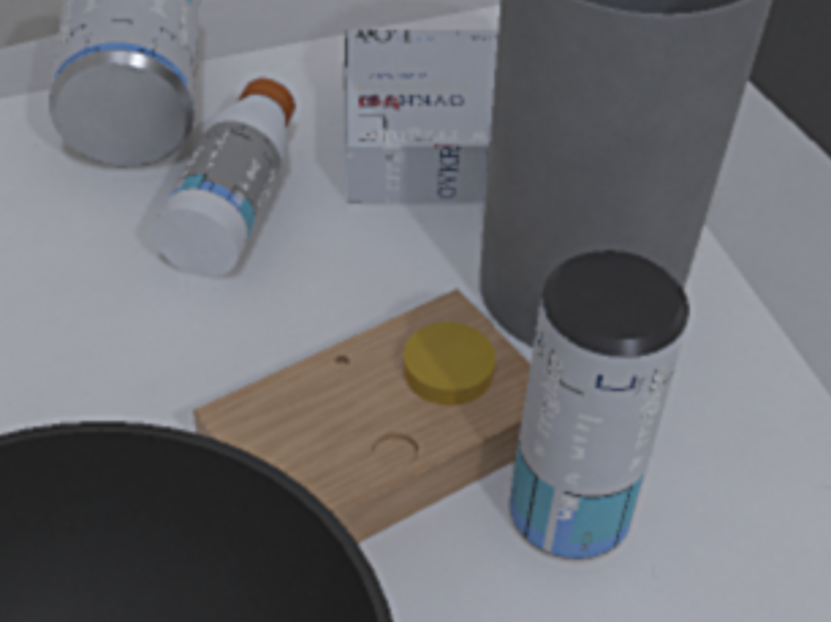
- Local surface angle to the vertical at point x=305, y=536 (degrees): 6
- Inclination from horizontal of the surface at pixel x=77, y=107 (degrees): 90
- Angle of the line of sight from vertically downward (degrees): 44
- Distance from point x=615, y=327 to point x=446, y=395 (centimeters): 12.3
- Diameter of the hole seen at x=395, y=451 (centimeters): 2.0
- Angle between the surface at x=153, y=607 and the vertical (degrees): 42
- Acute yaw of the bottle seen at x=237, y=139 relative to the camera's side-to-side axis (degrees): 76
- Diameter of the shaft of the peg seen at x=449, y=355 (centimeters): 4.0
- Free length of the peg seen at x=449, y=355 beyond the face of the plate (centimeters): 1.0
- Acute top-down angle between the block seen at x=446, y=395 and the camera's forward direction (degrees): 53
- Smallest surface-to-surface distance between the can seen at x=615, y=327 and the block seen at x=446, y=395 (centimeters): 0.9
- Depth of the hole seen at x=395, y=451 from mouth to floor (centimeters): 0.4
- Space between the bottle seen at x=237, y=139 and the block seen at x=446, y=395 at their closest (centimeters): 8.1
